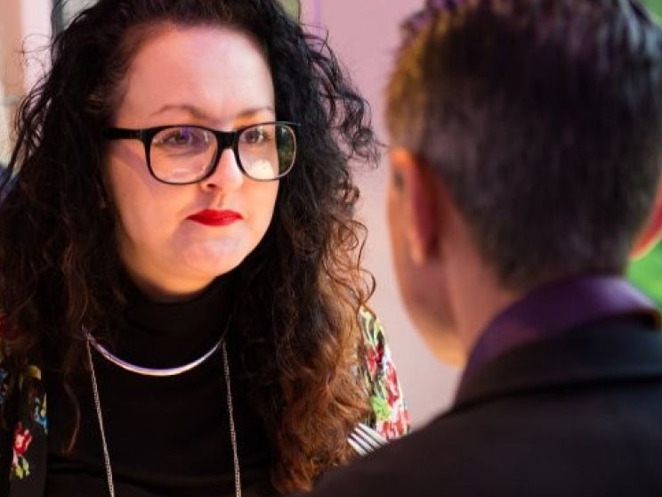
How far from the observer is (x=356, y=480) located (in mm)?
833

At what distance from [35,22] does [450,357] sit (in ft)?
11.1

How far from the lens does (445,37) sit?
91cm

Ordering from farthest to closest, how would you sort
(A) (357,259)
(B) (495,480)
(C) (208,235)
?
(A) (357,259)
(C) (208,235)
(B) (495,480)

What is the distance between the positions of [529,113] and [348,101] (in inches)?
51.3

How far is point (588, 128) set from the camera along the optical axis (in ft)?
2.88

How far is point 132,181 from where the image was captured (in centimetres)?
191

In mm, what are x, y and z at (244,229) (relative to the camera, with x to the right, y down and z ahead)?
(-104, -23, 1888)

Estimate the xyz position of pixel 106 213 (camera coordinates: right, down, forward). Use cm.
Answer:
(-28, -4, 197)

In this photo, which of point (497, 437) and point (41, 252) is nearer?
point (497, 437)

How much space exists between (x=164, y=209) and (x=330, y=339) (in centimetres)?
32

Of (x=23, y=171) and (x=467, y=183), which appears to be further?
(x=23, y=171)

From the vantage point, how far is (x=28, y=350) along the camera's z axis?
1.89m

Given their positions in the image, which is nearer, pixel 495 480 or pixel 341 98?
pixel 495 480

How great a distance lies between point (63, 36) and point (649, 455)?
1.35m

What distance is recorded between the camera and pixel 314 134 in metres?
2.07

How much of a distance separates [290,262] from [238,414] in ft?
0.70

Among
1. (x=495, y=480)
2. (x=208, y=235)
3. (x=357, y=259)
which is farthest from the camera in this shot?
(x=357, y=259)

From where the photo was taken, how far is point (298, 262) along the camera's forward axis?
207 centimetres

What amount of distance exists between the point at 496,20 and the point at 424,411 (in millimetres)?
1853

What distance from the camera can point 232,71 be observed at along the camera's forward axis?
6.32 ft

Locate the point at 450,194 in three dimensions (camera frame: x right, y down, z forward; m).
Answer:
(0.07, -0.03, 0.90)

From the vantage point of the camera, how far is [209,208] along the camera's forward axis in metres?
1.88
